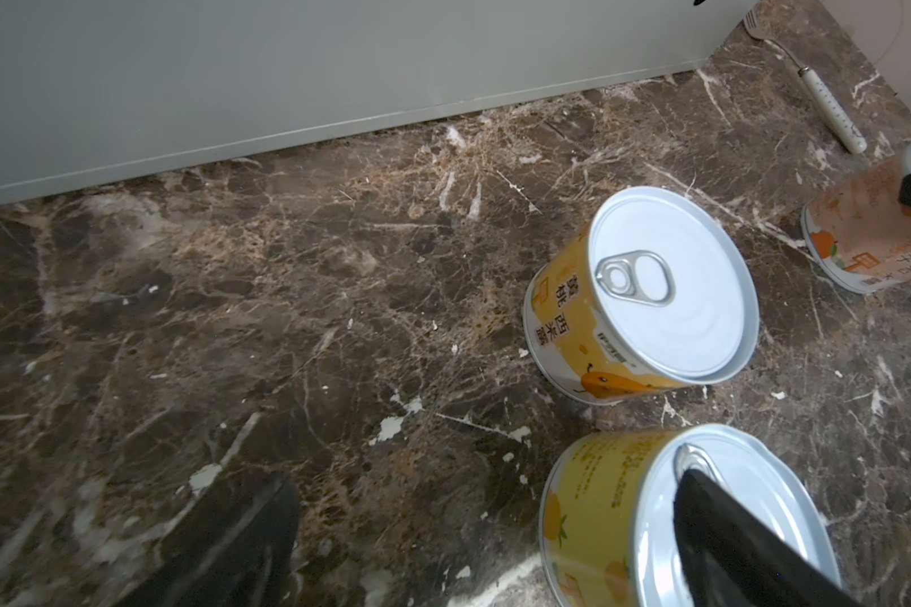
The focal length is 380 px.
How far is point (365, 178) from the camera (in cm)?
19.0
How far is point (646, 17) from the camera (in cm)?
22.5
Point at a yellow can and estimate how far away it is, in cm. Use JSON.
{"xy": [641, 308], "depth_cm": 13.6}
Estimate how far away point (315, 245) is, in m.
0.17
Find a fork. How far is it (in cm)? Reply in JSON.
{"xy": [833, 114], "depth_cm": 33.7}
